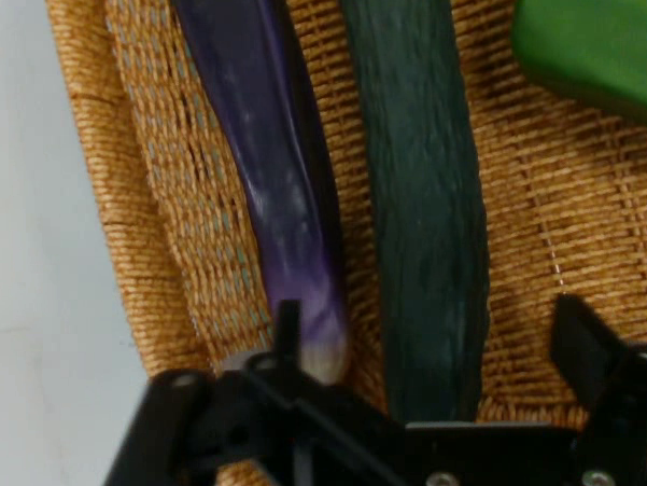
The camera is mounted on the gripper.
* **measured depth of the basket @ (135, 205):** 9.2 inches
* **pixel of the dark green cucumber:** (426, 205)
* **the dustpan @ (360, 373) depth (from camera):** no dustpan in view
* **long purple aubergine in frame:** yes
